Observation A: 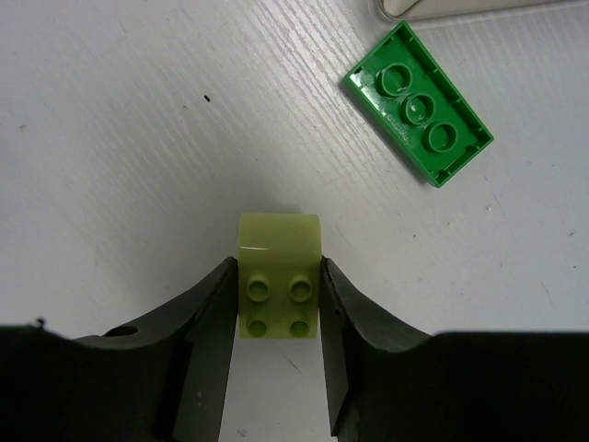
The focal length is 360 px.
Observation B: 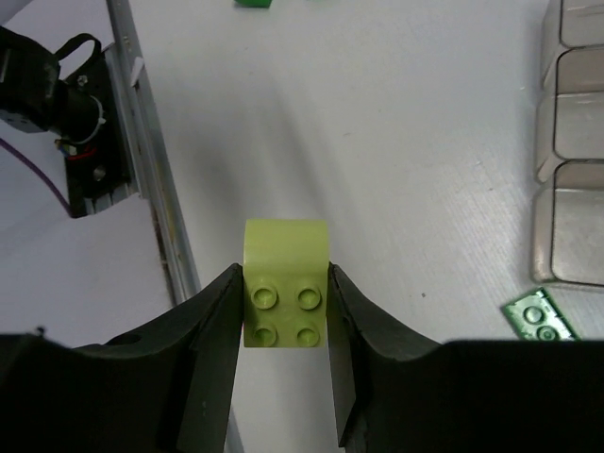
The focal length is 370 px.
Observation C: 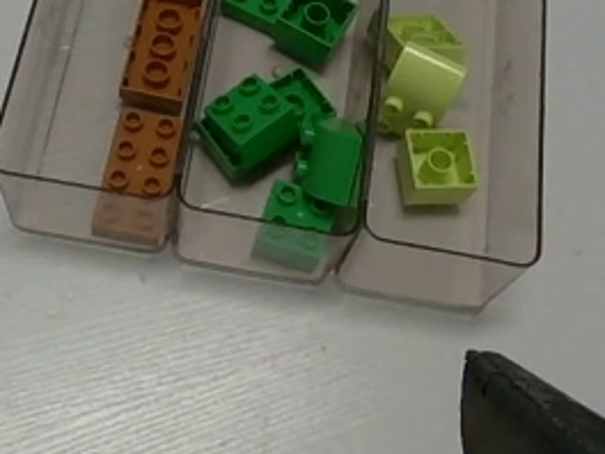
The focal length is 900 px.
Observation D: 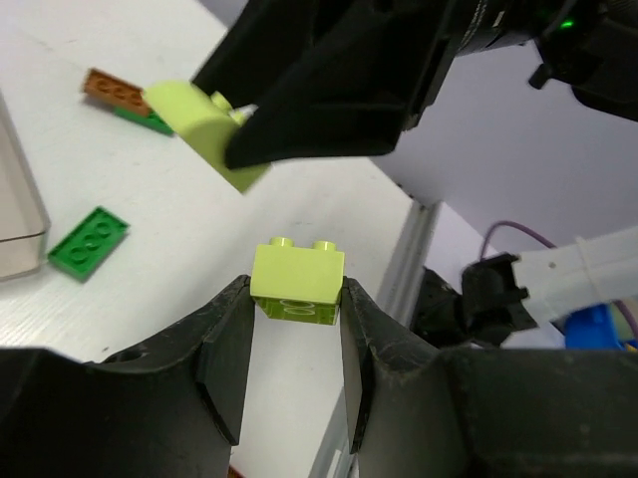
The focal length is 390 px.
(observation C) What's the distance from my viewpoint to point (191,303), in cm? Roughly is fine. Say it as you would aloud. Forty-two centimetres
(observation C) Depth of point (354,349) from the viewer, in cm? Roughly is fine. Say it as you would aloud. Forty-two centimetres
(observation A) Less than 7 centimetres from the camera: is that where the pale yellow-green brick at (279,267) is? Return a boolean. False
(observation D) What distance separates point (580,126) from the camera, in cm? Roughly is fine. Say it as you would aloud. Fifty-seven centimetres
